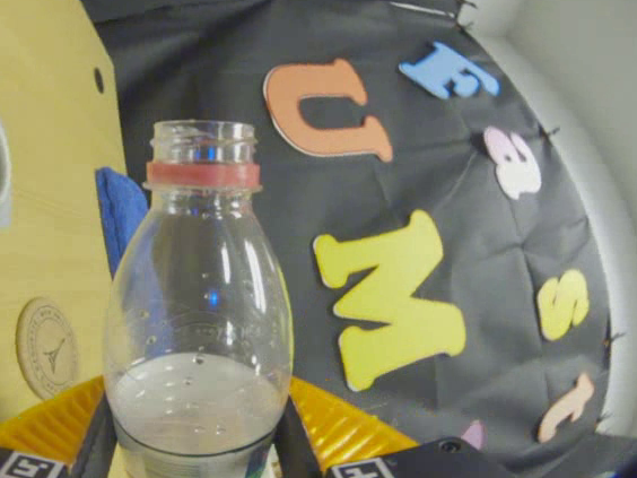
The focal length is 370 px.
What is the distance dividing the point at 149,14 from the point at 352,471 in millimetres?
1125

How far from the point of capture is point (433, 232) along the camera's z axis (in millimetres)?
843

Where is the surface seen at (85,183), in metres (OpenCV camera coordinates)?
(-0.310, -0.085, 0.411)

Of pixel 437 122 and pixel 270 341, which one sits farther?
pixel 437 122

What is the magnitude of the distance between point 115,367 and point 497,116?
1.348 meters

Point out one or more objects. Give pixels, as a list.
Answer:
- water bottle (199, 335)

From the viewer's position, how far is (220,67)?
2.644 ft

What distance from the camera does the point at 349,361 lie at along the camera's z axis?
0.688 m

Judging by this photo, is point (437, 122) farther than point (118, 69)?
Yes

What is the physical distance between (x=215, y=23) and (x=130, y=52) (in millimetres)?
269

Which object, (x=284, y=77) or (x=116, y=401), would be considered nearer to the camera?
(x=116, y=401)

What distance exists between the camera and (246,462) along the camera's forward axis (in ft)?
0.331

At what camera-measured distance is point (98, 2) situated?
2.082 feet

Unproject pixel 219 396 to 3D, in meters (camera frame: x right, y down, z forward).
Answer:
(-0.025, 0.051, 0.092)

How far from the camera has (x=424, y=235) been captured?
83.3 centimetres

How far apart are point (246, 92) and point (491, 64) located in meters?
1.108

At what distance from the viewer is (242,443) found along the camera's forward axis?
97mm

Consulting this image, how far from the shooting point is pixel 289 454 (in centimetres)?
9.7
